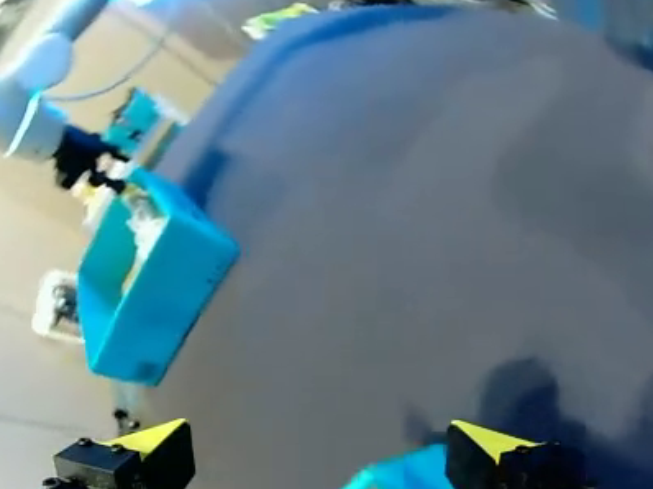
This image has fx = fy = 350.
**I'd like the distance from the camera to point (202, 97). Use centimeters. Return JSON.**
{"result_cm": 220.3}

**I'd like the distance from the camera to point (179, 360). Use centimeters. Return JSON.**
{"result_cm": 53.5}

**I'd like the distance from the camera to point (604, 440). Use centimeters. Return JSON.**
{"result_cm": 18.9}

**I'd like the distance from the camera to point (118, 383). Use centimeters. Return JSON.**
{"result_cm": 208.5}

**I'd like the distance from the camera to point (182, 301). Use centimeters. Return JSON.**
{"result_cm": 51.7}

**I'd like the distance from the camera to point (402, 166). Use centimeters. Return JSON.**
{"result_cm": 44.2}

